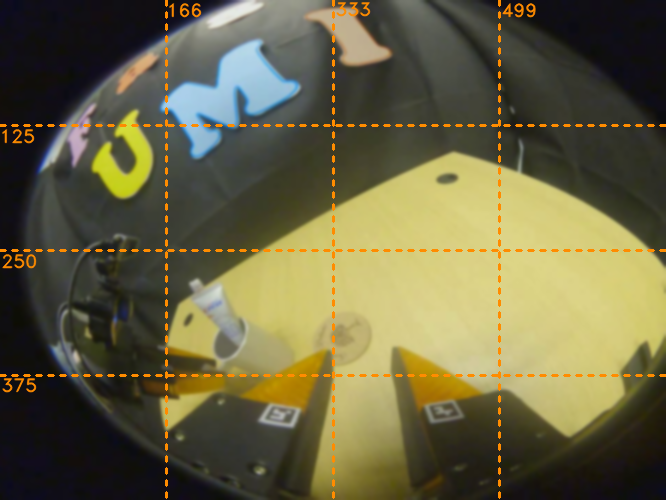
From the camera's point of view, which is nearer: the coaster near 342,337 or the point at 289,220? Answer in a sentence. Depth-wise, of the coaster near 342,337 and the point at 289,220, the nearer is the coaster near 342,337.
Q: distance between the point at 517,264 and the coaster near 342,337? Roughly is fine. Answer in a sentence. A string stretched from the point at 517,264 to the coaster near 342,337 would measure 28 centimetres.
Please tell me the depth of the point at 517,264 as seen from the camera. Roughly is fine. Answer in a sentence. The photo places the point at 517,264 at a depth of 23 centimetres.
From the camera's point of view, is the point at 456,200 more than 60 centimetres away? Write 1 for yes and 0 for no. 0
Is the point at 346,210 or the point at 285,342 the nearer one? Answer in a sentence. Of the point at 346,210 and the point at 285,342, the camera is closer to the point at 285,342.
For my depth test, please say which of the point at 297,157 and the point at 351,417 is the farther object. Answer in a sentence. From the camera's viewpoint, the farther of the point at 297,157 and the point at 351,417 is the point at 297,157.
